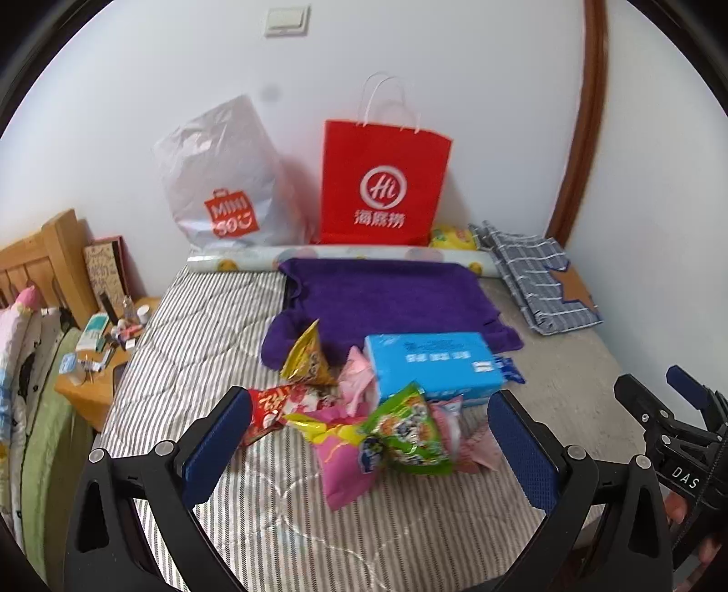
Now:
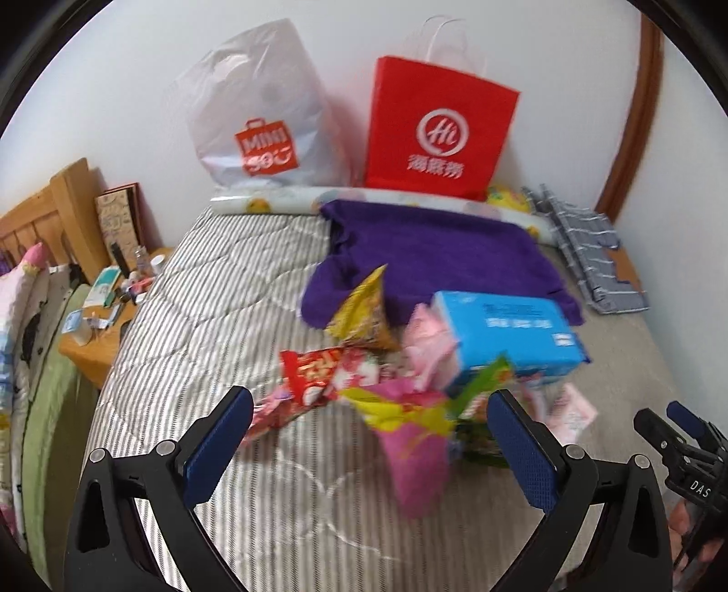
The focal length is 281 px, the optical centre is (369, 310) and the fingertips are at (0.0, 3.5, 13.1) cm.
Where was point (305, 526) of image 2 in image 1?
[267, 521]
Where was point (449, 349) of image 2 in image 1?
[370, 382]
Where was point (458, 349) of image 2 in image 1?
[378, 382]
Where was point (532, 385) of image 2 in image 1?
[451, 408]
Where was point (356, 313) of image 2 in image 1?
[297, 358]
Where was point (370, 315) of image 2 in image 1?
[308, 359]
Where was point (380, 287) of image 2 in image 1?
[316, 336]
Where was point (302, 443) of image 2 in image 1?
[263, 458]
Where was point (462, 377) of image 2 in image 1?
[384, 403]
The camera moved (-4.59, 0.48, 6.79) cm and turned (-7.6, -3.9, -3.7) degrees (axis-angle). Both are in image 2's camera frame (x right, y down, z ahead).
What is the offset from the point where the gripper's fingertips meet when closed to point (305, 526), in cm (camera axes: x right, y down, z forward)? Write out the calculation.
Match in image 1: (267, 521)
Lens distortion: too large to triangulate
Depth by eye ≈ 15.6 cm
Right of the camera ≈ -4.6 cm
Down from the camera ≈ 15.8 cm
Offset = (right, down, depth) - fingertips = (-4.6, 15.8, 15.6) - (0.0, 3.5, 13.1) = (-4.6, 12.3, 2.5) cm
Would the fingertips close on that exact spot? no
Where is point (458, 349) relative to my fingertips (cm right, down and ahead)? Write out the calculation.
Match in image 1: (378, 382)
Lens distortion: small
Without the rotation = (378, 382) rotated by (7.6, 3.9, 3.7) degrees = (393, 345)
Disparity in x = 393 - 458 = -65 px
Pixels from centre = 393 - 369 = 24 px
Depth = (focal length * move right - pixels from centre * move ahead) / disparity = (281 * (-4.59) - 24 * 6.79) / (-65) = (-1289.79 - 162.96) / (-65) = -1452.75 / (-65) = 22.4 cm
Right of the camera ≈ 7.5 cm
Down from the camera ≈ 3.2 cm
Offset = (right, down, depth) - fingertips = (7.5, 3.2, 22.4) - (0.0, 3.5, 13.1) = (7.5, -0.3, 9.3) cm
Would the fingertips close on that exact spot? no
